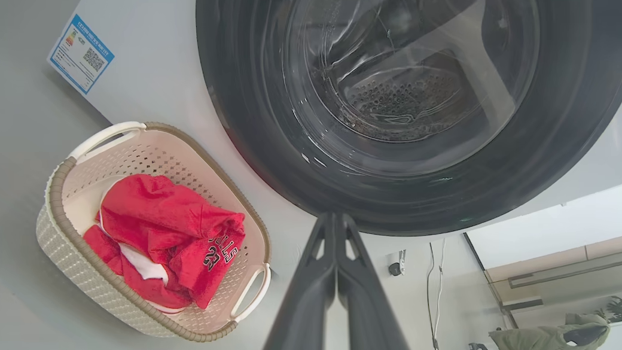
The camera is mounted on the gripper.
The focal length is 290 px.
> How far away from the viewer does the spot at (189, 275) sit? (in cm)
The depth is 40 centimeters.
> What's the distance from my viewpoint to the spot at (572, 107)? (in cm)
28 centimeters, roughly.
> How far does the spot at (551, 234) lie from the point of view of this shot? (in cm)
I'd estimate 282 centimeters.
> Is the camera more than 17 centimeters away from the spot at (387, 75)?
yes
